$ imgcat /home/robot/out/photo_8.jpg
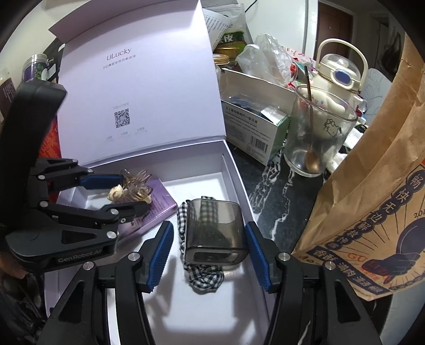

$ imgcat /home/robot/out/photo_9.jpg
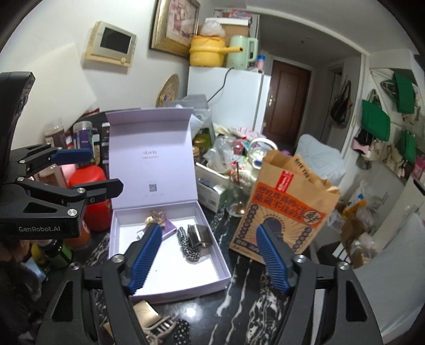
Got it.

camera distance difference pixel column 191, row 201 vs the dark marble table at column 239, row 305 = 17 cm.
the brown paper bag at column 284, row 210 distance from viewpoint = 26 cm.
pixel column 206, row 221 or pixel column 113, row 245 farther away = Pixel column 206, row 221.
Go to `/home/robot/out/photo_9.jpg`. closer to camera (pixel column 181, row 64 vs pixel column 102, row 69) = Pixel column 102, row 69.
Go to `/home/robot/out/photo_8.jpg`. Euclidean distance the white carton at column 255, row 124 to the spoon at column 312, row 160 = 9 cm.
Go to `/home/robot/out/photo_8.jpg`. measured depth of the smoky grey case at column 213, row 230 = 10 cm.
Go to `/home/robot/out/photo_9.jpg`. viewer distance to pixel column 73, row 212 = 7 cm.
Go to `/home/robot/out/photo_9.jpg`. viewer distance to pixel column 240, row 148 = 71 cm.
